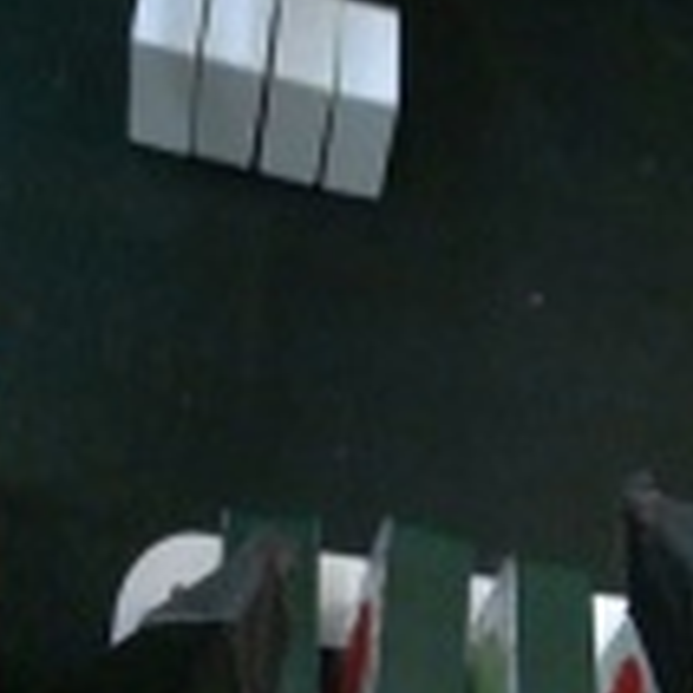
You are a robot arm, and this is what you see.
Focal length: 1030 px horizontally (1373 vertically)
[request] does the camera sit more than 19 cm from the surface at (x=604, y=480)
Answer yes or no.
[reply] yes
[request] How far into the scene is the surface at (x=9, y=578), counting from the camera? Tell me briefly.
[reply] About 27.9 cm from the camera.
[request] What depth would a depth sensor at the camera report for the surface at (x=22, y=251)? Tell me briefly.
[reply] Roughly 33.0 cm.
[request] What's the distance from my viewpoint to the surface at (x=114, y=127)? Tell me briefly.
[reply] 36.2 cm, roughly.
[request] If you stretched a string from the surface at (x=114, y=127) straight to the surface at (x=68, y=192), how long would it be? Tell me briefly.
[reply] Roughly 2.8 cm.
